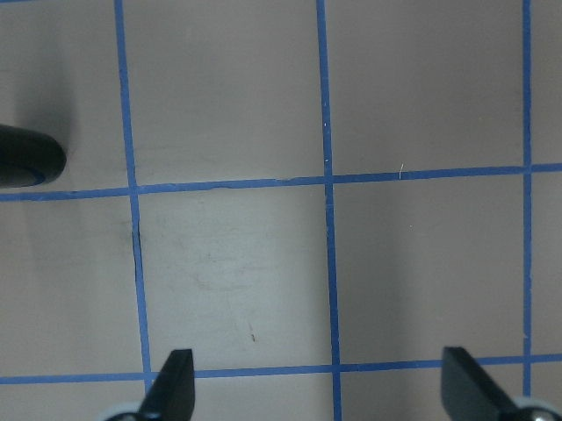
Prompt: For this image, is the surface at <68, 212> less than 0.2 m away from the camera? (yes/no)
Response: no

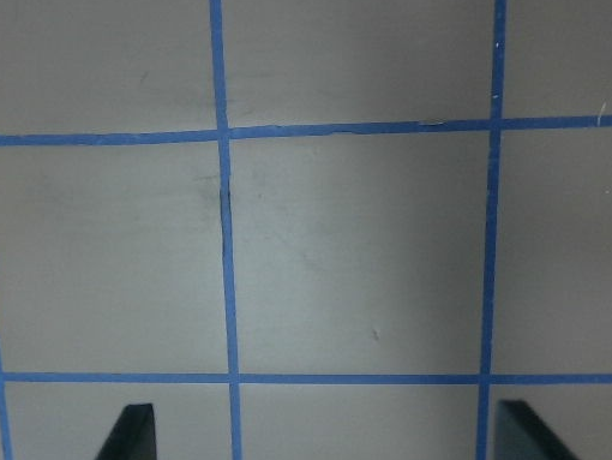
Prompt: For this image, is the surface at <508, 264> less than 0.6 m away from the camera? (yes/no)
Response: yes

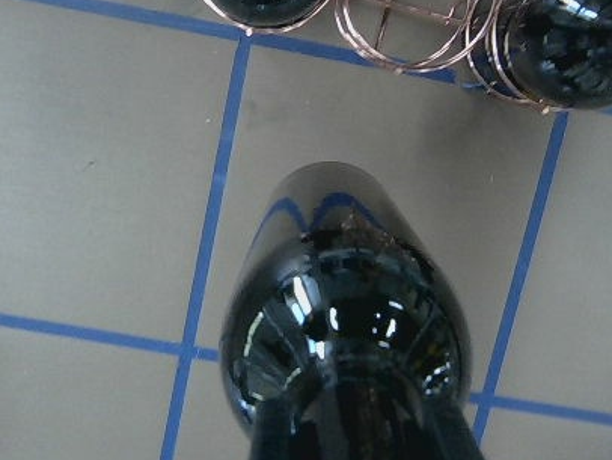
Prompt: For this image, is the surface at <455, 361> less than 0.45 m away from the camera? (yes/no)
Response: yes

